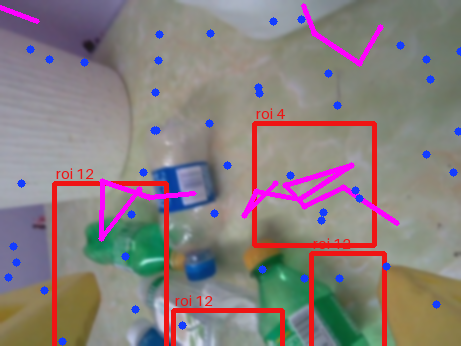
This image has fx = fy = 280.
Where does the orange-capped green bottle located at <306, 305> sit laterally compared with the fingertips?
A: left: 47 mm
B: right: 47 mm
B
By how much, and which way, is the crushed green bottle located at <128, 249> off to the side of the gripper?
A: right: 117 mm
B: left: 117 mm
B
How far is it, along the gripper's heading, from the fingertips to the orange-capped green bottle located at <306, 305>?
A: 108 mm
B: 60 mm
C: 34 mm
B
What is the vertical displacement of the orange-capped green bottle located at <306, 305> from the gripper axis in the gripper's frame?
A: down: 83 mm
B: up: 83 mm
A
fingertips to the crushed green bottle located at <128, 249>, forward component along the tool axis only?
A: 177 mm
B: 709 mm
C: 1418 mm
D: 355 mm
A
